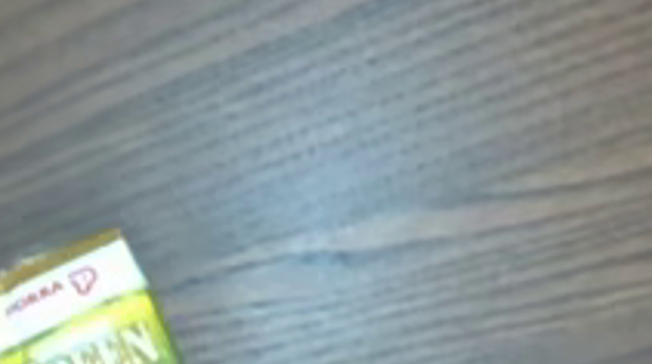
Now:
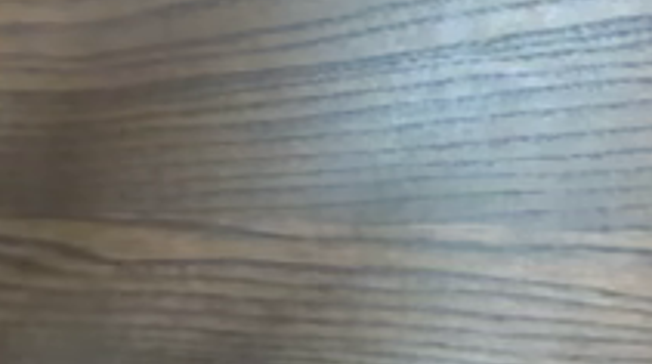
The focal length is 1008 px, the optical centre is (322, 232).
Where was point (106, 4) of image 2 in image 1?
out of view
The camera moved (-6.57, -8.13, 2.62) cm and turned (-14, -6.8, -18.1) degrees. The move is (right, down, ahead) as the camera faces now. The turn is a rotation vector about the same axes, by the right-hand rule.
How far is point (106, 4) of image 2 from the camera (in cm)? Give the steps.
In image 1: out of view, so can't triangulate
Estimated depth ≈ 31.2 cm
